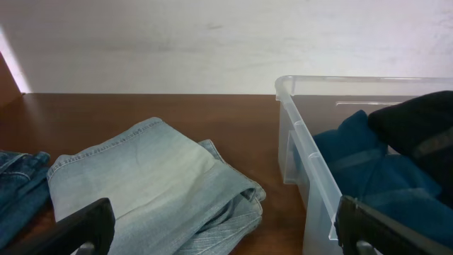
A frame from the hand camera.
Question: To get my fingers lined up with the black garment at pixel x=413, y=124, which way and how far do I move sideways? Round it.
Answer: Just about 0.22 meters to the right.

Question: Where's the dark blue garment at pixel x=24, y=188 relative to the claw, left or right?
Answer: Should be left.

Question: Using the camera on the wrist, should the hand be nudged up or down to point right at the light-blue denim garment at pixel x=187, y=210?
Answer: Down from the camera's view.

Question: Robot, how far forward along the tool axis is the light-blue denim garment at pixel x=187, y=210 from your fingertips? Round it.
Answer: 0.11 meters ahead.

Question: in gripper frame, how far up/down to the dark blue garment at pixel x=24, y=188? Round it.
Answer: You'd move 0.12 meters down.

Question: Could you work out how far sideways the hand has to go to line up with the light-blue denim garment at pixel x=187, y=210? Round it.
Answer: Around 0.04 meters to the left.

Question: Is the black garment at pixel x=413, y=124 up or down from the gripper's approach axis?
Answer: You'd move down.

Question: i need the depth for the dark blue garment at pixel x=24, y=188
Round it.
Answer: Roughly 0.28 meters.

